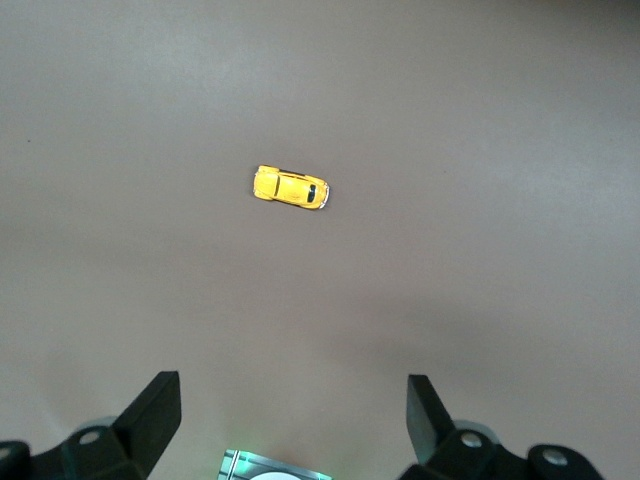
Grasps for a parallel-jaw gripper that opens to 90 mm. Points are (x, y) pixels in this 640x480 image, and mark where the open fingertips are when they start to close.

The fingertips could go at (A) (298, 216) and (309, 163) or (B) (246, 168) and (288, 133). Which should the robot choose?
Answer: A

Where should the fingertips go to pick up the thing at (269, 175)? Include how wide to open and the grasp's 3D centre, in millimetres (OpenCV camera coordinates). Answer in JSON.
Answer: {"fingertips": [[287, 208], [296, 166]], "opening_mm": 63, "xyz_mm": [-44, -80, 569]}

